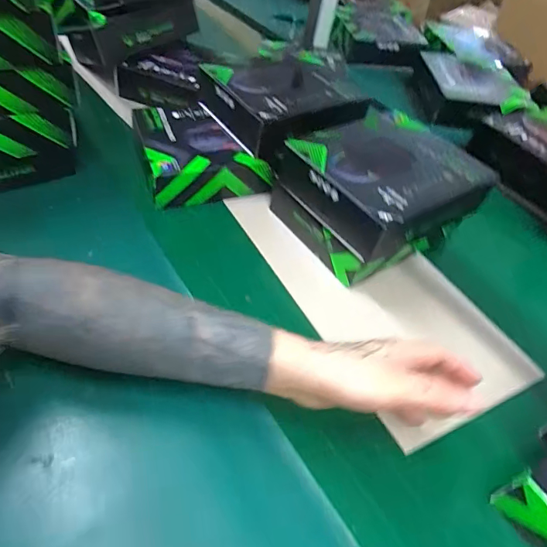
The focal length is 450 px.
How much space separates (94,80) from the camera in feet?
2.465

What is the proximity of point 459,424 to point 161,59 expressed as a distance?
65.9cm

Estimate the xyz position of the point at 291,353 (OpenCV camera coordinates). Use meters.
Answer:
(0.012, 0.058, 0.326)

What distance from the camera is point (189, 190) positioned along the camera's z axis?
552mm

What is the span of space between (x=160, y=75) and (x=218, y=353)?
53.7cm

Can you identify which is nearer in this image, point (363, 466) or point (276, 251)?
point (363, 466)

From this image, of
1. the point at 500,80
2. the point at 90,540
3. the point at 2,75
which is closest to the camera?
the point at 90,540

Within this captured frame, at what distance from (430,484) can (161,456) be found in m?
0.234

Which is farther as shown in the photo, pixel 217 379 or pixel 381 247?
pixel 381 247

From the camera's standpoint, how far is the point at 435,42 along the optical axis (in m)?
0.935

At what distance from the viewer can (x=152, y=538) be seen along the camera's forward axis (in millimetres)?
325

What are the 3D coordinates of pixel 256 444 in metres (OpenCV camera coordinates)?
(-0.015, 0.136, 0.357)

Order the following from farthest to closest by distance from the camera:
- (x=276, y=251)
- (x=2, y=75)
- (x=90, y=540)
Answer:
1. (x=276, y=251)
2. (x=2, y=75)
3. (x=90, y=540)

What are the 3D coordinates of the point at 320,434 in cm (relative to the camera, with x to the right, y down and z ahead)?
(4.2, 14.8, 41.9)

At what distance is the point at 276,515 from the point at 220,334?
142 mm

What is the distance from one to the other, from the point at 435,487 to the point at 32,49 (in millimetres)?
546

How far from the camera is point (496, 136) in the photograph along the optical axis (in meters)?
0.738

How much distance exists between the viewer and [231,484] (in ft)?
1.128

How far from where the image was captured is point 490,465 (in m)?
0.395

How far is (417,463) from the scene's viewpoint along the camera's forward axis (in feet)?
1.341

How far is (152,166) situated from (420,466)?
41.8 centimetres

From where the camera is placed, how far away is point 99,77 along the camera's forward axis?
743 millimetres

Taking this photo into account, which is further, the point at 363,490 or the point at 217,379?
the point at 363,490
